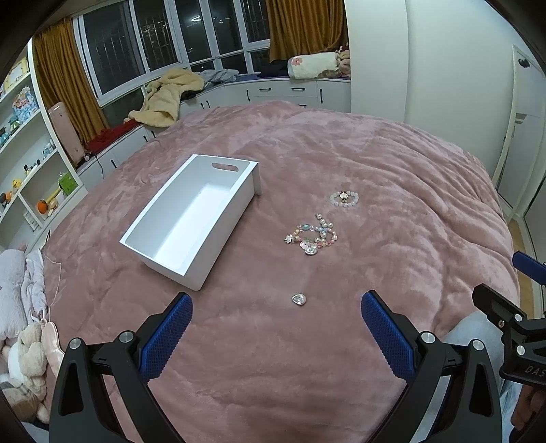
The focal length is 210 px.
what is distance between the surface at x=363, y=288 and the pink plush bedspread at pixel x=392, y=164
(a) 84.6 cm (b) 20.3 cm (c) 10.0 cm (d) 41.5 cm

d

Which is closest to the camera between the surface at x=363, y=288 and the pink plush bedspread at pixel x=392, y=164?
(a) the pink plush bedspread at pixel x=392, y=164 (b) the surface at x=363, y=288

b

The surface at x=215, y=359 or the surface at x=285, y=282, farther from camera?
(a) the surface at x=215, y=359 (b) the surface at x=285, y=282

b

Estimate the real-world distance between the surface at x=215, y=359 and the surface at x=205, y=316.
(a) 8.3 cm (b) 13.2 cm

a

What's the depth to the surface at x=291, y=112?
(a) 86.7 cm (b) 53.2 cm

a

